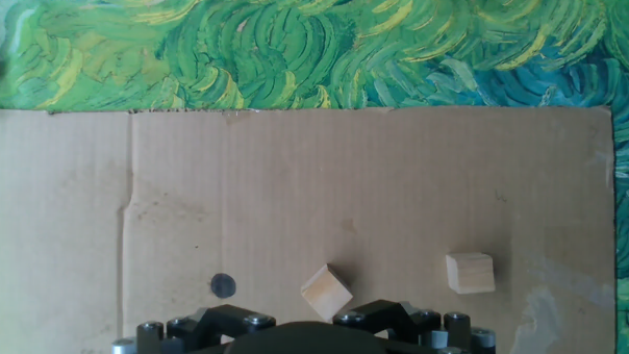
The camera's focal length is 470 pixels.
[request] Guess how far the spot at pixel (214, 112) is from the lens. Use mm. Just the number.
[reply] 415
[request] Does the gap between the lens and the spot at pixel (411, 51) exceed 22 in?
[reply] no
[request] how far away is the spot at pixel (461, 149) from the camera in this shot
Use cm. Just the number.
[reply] 41.9
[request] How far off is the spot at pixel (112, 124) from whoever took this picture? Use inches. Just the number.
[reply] 16.3
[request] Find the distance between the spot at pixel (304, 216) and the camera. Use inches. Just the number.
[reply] 16.3
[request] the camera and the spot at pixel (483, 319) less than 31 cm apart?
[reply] no
